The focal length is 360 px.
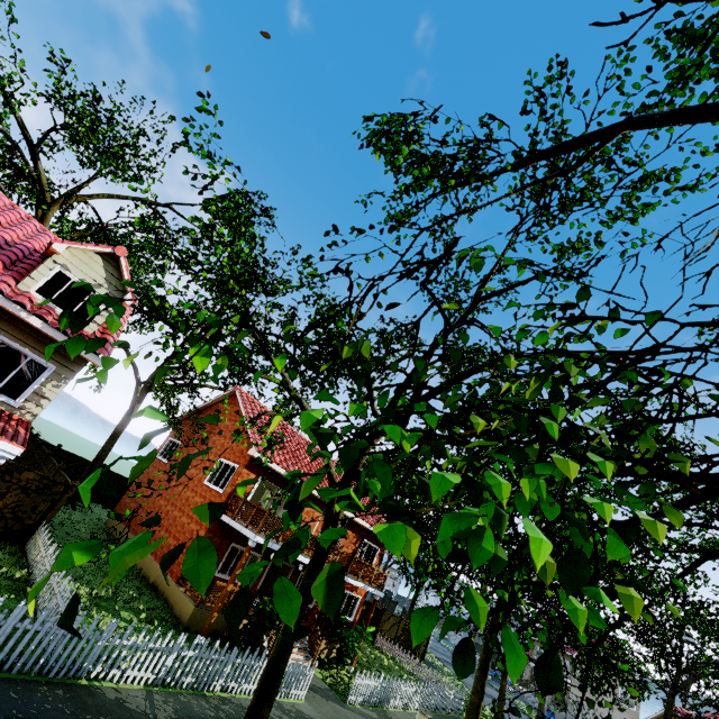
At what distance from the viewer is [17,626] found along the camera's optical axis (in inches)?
292

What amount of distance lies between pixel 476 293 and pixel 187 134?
22.7 ft

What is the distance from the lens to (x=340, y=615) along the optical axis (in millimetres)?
18547

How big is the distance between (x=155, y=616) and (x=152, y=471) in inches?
423

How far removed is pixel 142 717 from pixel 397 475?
7877mm

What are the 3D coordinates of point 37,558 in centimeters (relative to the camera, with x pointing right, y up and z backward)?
(-1026, -636, -1146)

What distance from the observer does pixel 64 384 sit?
10711 millimetres

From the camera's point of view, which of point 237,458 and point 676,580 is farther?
point 237,458

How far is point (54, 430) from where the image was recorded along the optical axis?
7181cm

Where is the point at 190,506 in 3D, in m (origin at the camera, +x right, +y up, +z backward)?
(-8.22, -7.13, -17.48)

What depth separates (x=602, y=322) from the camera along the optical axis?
7.67 ft

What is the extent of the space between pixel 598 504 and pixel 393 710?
859 inches

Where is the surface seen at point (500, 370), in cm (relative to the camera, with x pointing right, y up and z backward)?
(104, -8, -265)

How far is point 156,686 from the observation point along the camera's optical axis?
930cm

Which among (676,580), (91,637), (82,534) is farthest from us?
(82,534)

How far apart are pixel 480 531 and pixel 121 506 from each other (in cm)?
2620

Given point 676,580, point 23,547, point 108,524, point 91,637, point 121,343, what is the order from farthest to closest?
point 108,524 > point 23,547 > point 91,637 > point 676,580 > point 121,343

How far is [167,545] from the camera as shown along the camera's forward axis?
54.3ft

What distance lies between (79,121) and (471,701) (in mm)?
37336

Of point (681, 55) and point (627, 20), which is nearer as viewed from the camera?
point (627, 20)

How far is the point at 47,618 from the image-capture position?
29.5ft

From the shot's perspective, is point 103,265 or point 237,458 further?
point 237,458

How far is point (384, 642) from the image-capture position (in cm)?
2734
